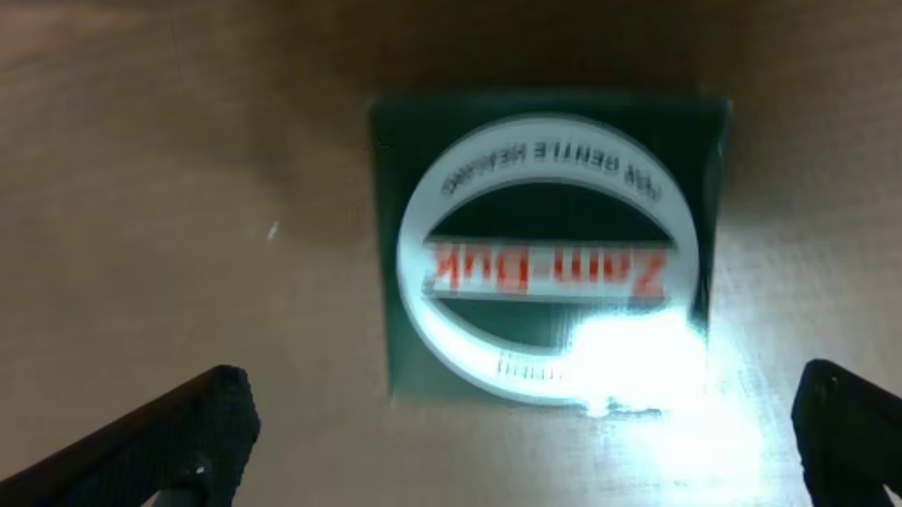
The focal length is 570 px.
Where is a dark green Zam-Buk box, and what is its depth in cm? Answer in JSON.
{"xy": [550, 192], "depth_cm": 10.1}
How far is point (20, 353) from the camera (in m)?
0.15
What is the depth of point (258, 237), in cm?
13.8
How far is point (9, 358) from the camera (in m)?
0.16
